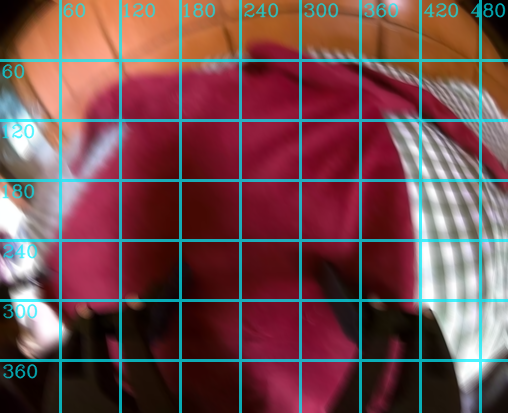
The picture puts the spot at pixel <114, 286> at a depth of 11.1cm.
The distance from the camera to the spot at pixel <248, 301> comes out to 9.9cm.
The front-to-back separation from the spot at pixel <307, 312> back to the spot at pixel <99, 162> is 17.0cm.
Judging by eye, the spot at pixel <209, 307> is 10.0cm from the camera.
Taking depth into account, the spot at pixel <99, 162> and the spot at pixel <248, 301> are 34.8cm apart.
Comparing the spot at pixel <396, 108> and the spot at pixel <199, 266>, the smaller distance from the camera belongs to the spot at pixel <199, 266>.
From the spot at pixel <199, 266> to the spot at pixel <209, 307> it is 2.7cm.
